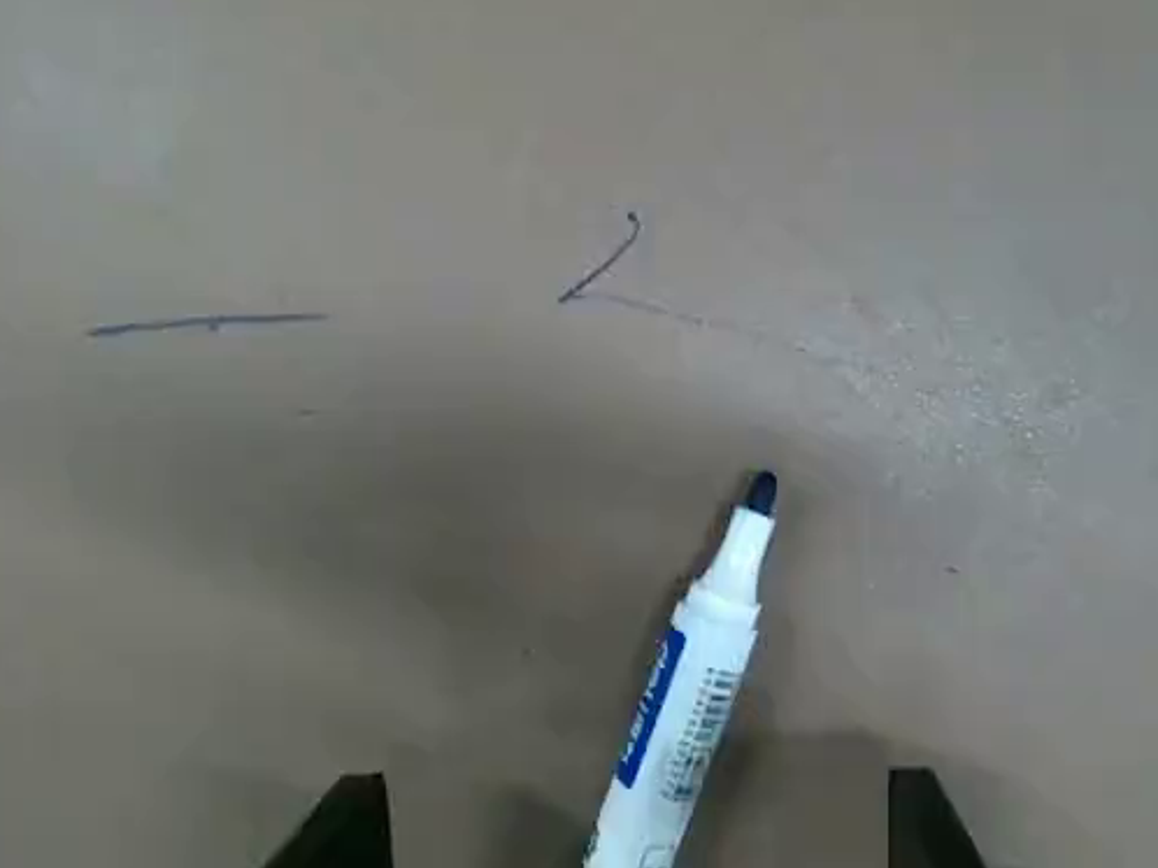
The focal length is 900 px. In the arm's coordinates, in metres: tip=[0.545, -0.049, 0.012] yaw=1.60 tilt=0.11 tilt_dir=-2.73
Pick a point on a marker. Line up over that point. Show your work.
Marker: pixel (668, 717)
Going straight down, the gripper lands at: (646, 782)
Error right in the picture ≈ 0.004 m
Error up in the picture ≈ 0.012 m
Picture right, in the arm's axes = (cos(yaw), sin(yaw)) = (cos(1.60), sin(1.60)) = (-0.029, 1.000)
Picture up, in the arm's axes = (-sin(yaw), cos(yaw)) = (-1.000, -0.029)
Move = error right × picture right + error up × picture up = 0.004 × (-0.029, 1.000) + 0.012 × (-1.000, -0.029) = (-0.012, 0.004) m
Goal = tip + move = (0.545, -0.049) + (-0.012, 0.004) = (0.533, -0.045) m
Distance to move = √((-0.012)² + 0.004²) = 0.013 m
Lined up before moving (within 0.02 m)? 0.013 < 0.02, so yes
